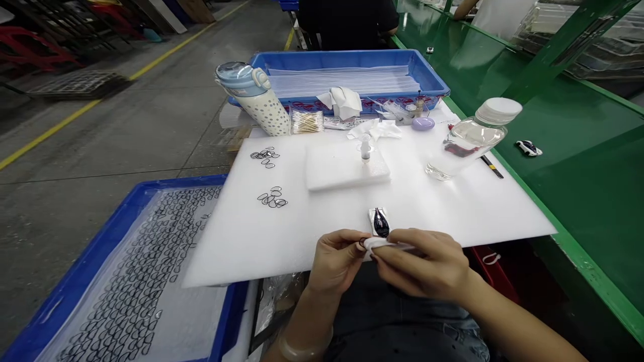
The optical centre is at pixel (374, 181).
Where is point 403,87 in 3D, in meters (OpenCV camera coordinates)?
(0.100, -0.429, 0.551)

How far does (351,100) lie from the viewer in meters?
0.381

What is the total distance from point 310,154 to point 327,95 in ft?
0.716

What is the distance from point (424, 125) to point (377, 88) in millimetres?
297

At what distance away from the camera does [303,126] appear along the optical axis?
402 mm

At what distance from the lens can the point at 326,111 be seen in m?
0.445

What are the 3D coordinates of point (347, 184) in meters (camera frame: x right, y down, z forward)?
(-0.047, 0.008, 0.284)

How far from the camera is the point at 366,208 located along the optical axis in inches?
11.50

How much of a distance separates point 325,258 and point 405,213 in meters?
0.155

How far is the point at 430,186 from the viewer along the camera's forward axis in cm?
32.1

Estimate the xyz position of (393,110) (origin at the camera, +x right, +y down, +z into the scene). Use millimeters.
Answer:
(49, -240, 408)

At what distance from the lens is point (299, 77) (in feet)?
1.872

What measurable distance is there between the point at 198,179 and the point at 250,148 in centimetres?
32.9

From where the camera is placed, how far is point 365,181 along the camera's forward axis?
0.946 ft

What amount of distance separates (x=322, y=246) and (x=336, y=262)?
3.6 centimetres

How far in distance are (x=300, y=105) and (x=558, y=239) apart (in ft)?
2.209

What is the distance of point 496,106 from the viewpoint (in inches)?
7.01

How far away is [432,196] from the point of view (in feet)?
1.006
